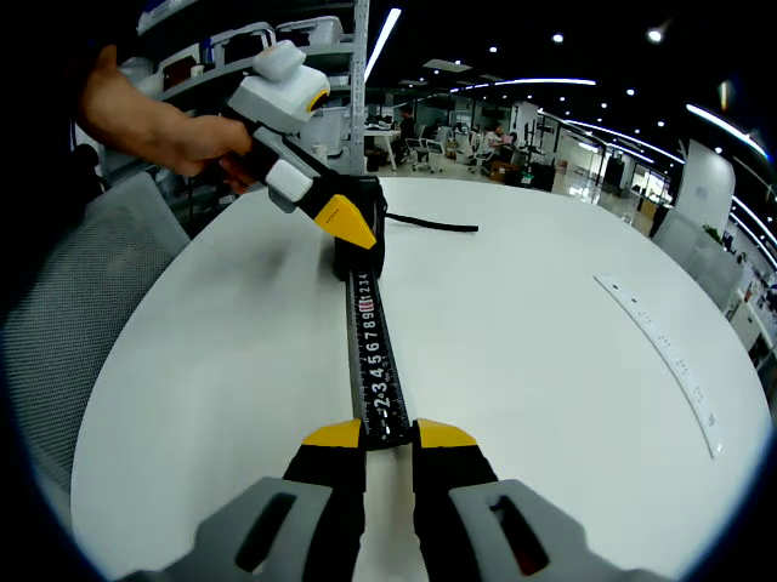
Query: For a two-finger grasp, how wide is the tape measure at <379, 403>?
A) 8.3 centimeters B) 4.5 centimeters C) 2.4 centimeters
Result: C
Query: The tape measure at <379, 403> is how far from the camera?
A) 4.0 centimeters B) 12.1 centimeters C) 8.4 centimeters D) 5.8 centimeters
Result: B
